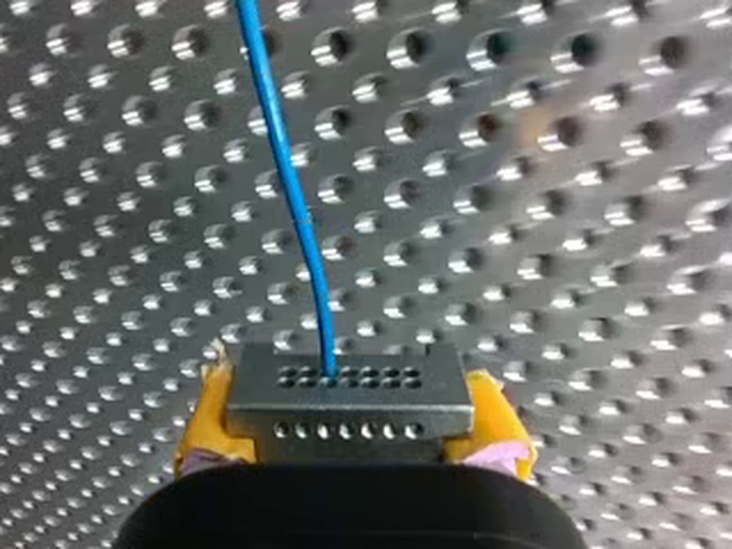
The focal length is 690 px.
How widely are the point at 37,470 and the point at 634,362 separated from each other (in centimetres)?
27.2

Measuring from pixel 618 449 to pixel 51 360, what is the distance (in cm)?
21.8

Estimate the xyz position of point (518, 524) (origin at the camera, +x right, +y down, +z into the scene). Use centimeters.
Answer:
(1.8, 2.9, 8.0)

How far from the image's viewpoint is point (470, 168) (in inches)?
7.49

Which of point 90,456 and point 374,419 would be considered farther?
point 90,456

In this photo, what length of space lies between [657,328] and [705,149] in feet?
0.182

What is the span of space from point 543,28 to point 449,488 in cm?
12.3

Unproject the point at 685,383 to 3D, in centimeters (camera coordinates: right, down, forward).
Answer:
(9.7, 3.3, 21.3)

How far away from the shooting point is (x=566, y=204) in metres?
0.190

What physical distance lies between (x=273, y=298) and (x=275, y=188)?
0.135 ft

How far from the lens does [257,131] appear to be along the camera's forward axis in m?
0.199

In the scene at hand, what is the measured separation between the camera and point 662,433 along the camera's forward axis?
22.6 cm

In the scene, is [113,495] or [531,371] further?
[113,495]

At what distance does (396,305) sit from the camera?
0.731 feet

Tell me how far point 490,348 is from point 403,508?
0.148 metres

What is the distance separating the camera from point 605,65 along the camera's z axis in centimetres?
16.9

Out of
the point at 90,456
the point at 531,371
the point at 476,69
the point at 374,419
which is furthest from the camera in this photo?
the point at 90,456

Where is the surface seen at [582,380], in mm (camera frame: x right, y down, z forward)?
(69, 34, 223)

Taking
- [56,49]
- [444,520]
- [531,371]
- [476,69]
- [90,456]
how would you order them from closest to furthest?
[444,520] < [476,69] < [56,49] < [531,371] < [90,456]

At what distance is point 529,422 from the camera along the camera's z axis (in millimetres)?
236

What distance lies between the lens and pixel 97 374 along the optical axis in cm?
27.5

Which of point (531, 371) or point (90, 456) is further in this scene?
point (90, 456)

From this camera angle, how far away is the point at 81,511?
0.335m
